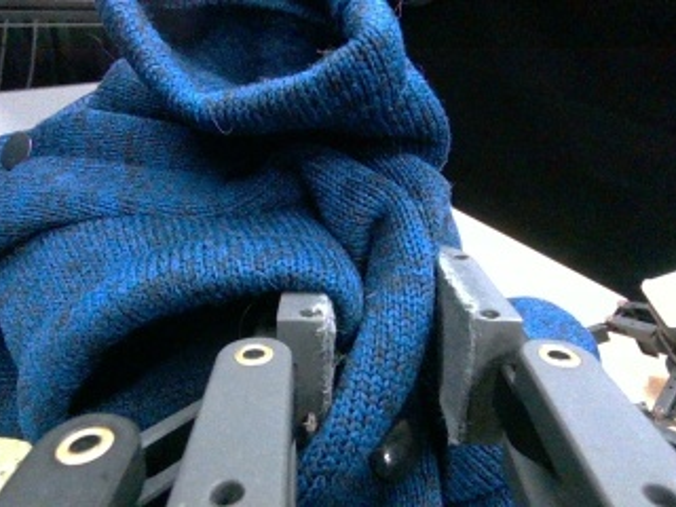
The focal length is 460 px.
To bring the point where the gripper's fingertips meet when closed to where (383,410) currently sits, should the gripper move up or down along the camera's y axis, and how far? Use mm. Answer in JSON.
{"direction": "down", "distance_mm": 20}

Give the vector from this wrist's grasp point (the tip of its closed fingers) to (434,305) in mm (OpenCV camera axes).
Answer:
(9, 3, -23)

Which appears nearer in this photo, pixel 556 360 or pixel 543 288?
pixel 556 360

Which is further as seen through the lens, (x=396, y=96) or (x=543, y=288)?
(x=543, y=288)

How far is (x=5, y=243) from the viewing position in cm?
9.2

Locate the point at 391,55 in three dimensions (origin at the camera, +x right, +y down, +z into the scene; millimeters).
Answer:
(10, -35, 82)

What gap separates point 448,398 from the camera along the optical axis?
85 millimetres

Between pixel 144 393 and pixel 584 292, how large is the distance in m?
0.609

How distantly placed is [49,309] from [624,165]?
90.1cm

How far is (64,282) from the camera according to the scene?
86 mm

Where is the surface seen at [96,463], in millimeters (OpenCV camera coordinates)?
(-28, 24, 52)

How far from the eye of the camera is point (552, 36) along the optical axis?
2.714 ft

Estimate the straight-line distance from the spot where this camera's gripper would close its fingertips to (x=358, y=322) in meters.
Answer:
0.028

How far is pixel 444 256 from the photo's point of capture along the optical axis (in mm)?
95

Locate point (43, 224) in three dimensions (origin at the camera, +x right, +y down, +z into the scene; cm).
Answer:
(-5.9, -0.6, 9.1)

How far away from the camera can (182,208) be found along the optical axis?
0.093 metres

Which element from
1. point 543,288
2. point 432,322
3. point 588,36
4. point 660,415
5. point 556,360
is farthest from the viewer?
point 588,36

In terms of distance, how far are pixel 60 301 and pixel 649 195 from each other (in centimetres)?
89.3

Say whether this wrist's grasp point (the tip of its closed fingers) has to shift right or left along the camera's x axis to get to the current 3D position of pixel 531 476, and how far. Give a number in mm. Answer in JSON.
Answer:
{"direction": "right", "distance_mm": 18}

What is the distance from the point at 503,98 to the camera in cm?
93.4

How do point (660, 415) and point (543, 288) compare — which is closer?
point (660, 415)

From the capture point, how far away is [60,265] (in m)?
0.088

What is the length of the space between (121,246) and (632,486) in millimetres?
87

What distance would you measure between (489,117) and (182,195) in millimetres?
983

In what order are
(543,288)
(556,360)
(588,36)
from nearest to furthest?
1. (556,360)
2. (543,288)
3. (588,36)

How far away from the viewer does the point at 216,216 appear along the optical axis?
94 millimetres

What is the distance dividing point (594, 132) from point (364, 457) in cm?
89.6
